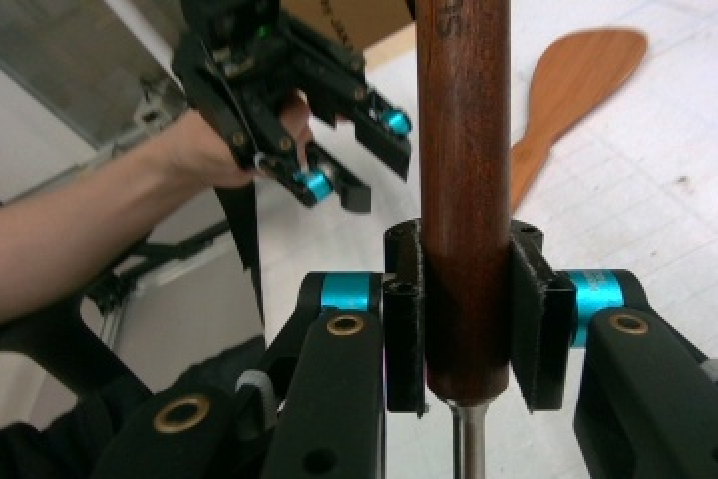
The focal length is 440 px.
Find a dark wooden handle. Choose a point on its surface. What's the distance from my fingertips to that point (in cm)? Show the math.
Where the fingertips would meet: pixel (449, 263), depth ≈ 11.2 cm
Dark wooden handle: pixel (463, 24), depth ≈ 7.8 cm
Forward = object depth - fingertip depth = 7.8 - 11.2 = -3.4 cm
Right of the fingertips ≈ 0.0 cm
Down from the fingertips ≈ -4.5 cm
Total distance = √(forward² + right² + down²) = √((-3.4)² + 0.0² + (-4.5)²) = 5.6 cm
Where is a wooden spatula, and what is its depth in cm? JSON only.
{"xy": [589, 62], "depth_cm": 31.8}
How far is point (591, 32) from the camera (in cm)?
33.9
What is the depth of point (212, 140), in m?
0.280
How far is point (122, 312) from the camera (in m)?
1.475
